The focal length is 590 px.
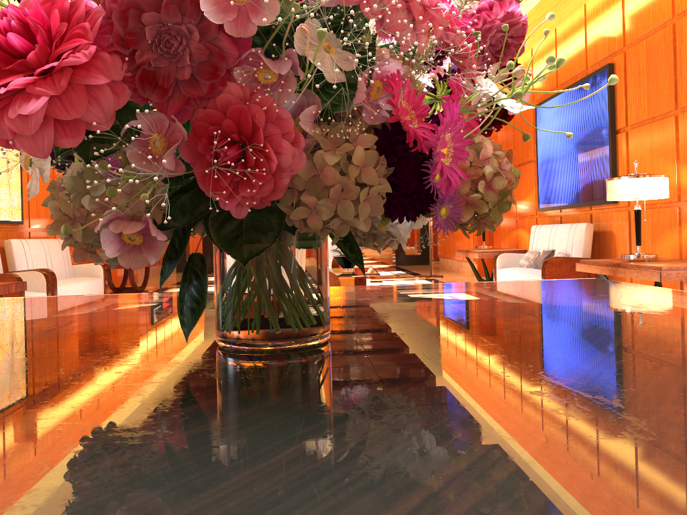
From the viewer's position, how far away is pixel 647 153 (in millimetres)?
5610

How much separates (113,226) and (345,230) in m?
0.21

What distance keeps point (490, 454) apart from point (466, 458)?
0.02 m

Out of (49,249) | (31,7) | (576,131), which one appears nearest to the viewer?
(31,7)

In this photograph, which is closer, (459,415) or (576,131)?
(459,415)

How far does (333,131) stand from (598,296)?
31.7 inches

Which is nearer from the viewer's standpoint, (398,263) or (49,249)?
(49,249)

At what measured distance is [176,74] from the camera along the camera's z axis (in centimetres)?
50

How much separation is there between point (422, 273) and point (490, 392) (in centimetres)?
1263

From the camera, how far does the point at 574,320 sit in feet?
2.76

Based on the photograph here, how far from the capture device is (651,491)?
292 millimetres

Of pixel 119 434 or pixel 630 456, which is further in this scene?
pixel 119 434

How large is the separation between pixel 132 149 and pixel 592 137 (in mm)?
6773

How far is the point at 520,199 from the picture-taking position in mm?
8932

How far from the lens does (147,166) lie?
0.53 metres

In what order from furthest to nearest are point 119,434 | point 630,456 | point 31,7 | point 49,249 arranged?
point 49,249 > point 31,7 > point 119,434 > point 630,456

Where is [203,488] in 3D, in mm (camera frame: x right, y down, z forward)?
(-73, 133, 310)

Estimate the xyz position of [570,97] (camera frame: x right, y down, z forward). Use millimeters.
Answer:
(2699, -1619, 7065)

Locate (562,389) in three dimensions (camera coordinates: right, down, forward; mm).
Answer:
(178, 127, 484)

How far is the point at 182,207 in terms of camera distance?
585 millimetres

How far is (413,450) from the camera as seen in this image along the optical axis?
0.36 m

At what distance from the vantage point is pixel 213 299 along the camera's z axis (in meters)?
1.28

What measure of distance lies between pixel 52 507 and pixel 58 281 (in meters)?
7.90
